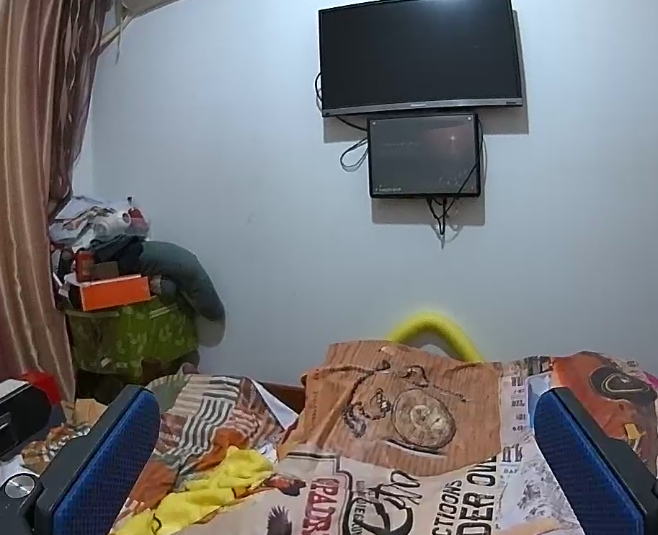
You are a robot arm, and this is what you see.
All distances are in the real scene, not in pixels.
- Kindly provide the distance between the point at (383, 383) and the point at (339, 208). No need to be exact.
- approx 1.0 metres
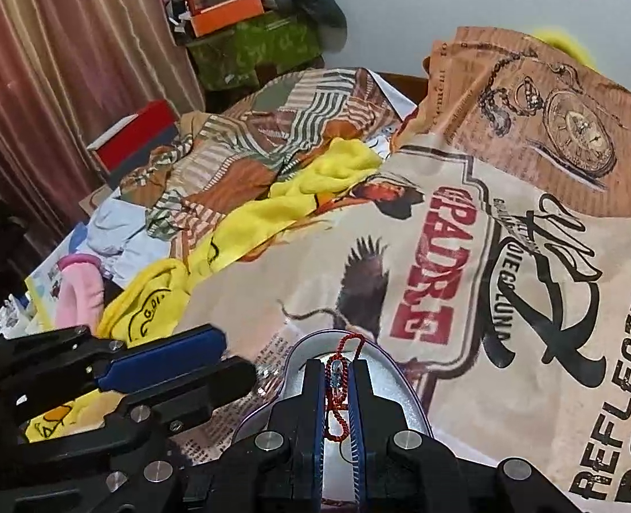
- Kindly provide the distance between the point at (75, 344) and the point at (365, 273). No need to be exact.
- approx 0.2 metres
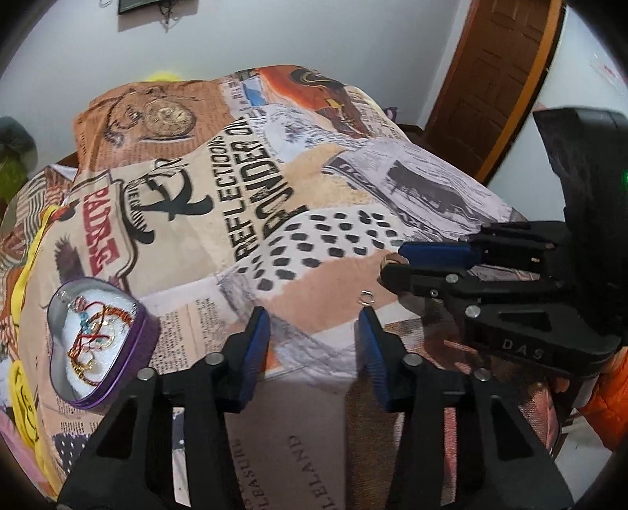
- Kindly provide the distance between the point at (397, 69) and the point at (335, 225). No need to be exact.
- approx 1.9 metres
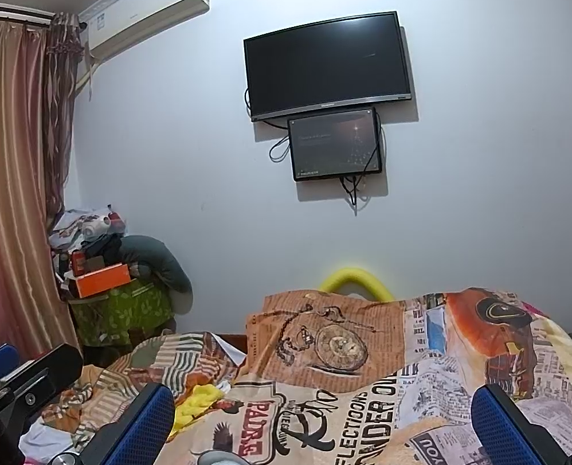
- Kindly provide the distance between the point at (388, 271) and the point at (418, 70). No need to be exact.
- approx 1.0 metres
